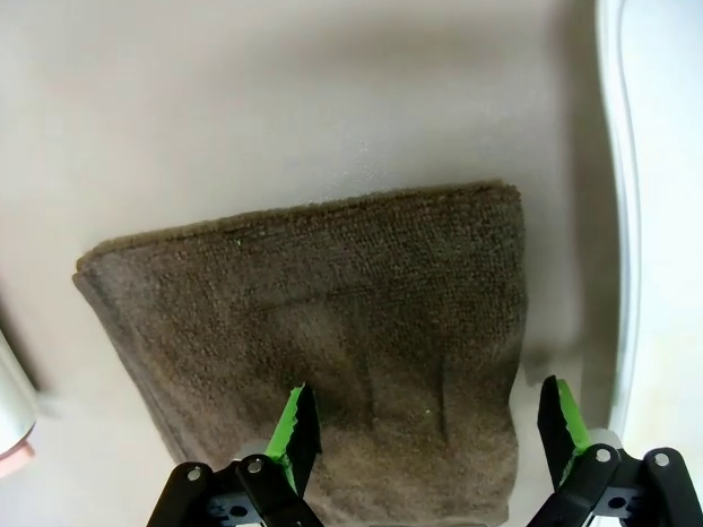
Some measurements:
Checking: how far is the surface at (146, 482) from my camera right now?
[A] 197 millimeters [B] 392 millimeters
[A]
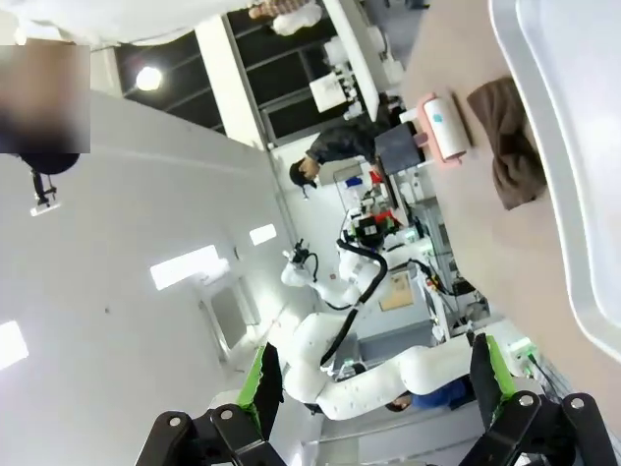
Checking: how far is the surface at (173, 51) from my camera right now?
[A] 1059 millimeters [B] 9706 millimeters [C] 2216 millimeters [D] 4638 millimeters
[D]
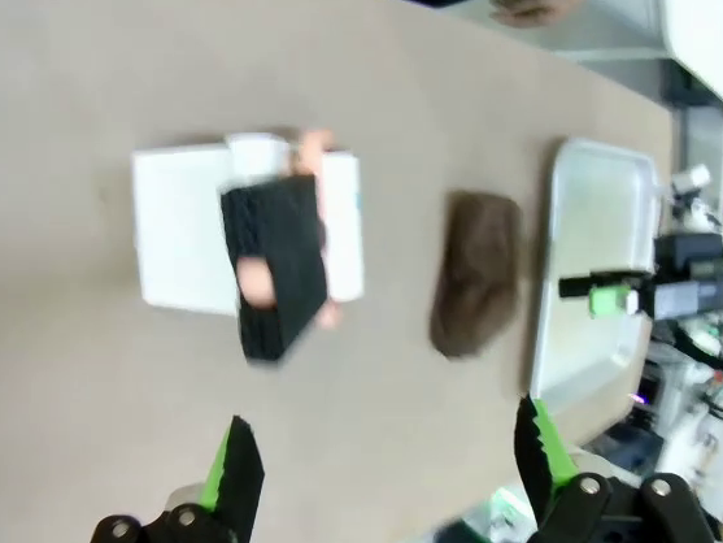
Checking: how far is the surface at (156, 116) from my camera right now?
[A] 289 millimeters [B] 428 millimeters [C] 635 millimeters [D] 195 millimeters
[A]
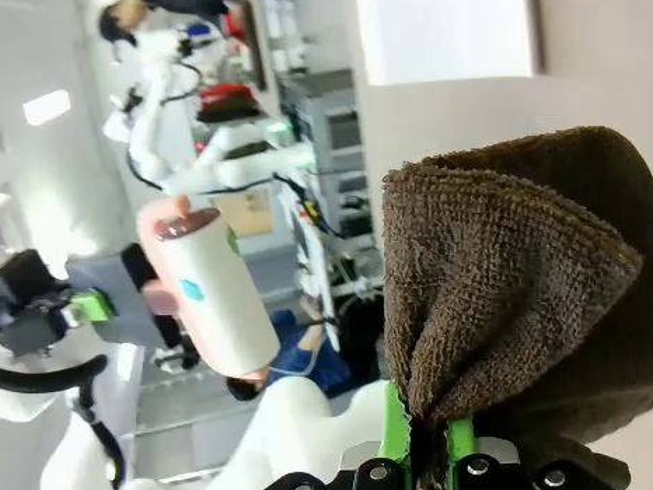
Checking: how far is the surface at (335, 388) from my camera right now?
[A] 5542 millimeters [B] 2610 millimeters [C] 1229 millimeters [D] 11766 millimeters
[B]
